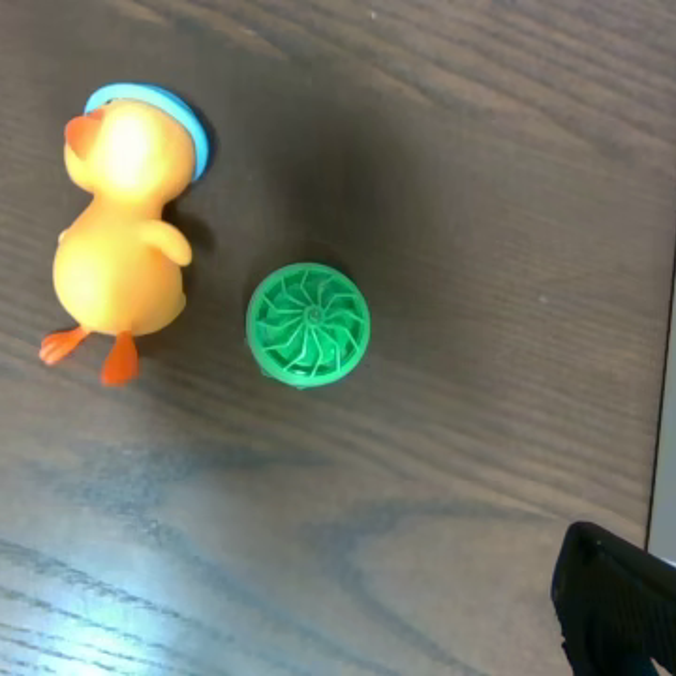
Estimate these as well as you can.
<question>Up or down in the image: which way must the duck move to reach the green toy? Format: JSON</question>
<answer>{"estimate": "down"}</answer>
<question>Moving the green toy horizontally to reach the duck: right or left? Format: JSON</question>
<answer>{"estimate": "left"}</answer>
